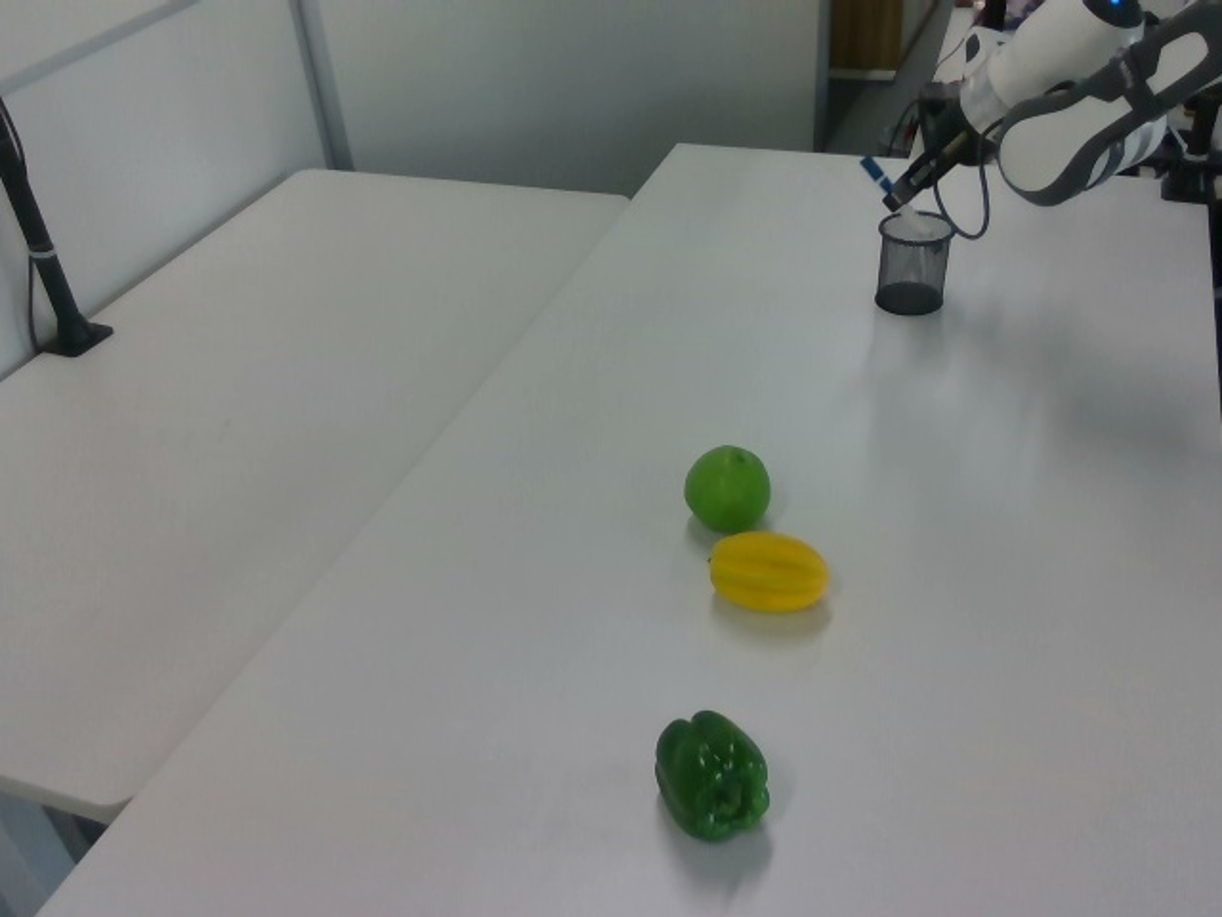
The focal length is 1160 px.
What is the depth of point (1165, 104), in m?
0.982
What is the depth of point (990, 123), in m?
1.201
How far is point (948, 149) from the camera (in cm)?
126.3
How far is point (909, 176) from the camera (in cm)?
128.7
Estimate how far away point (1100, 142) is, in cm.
103.2
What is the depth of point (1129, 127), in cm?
101.0
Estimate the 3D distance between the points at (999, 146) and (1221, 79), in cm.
20.0
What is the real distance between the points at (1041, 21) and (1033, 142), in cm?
13.6
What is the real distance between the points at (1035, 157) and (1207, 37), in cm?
17.2
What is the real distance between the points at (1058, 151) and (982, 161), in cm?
21.7
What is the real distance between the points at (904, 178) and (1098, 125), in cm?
28.8
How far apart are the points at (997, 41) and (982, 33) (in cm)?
1.8
